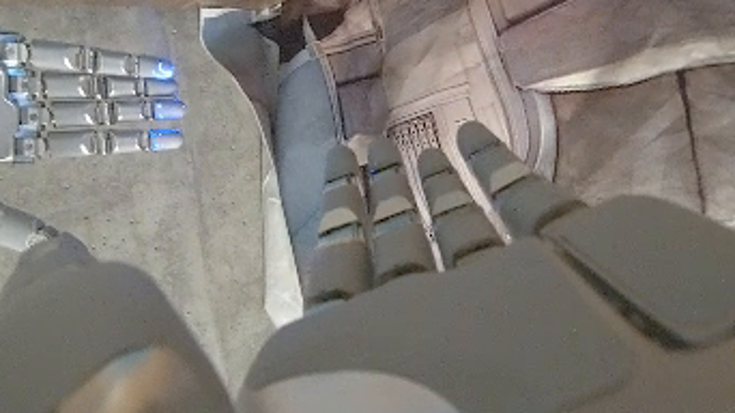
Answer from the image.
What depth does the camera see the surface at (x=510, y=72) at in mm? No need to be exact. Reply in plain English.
About 606 millimeters.
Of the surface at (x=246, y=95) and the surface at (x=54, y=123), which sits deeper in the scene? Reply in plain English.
Farther: the surface at (x=246, y=95)
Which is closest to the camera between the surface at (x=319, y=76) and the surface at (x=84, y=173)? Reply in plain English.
Going with the surface at (x=84, y=173).
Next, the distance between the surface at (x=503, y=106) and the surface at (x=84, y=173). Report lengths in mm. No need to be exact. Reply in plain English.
632 millimeters
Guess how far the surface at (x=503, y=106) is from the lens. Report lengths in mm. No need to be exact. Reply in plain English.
Approximately 624 millimeters.
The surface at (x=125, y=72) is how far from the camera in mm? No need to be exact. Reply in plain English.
Its depth is about 355 millimeters.
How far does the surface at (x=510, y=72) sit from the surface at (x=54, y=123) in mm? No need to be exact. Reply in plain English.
Roughly 497 millimeters.
